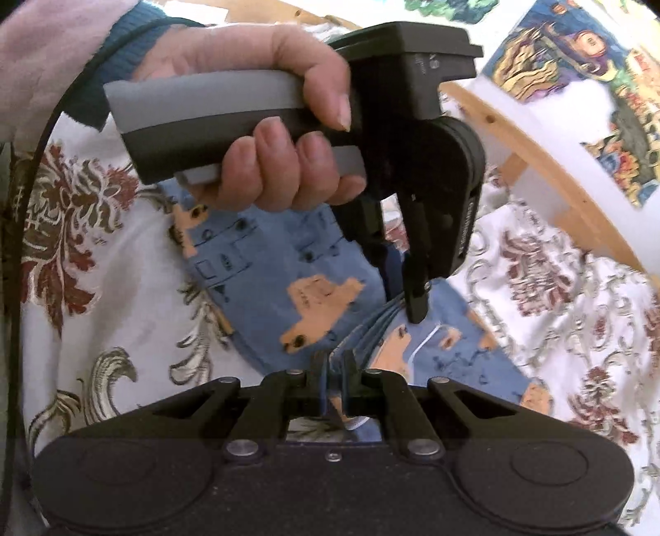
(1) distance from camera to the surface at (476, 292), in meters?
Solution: 0.357m
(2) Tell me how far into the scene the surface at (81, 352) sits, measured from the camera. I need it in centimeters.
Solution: 12.1cm
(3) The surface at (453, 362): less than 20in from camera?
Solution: Yes
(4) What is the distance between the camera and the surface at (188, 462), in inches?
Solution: 1.8in
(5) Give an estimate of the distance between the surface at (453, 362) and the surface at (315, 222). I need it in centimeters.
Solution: 16.3cm
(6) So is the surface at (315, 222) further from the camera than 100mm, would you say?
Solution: Yes
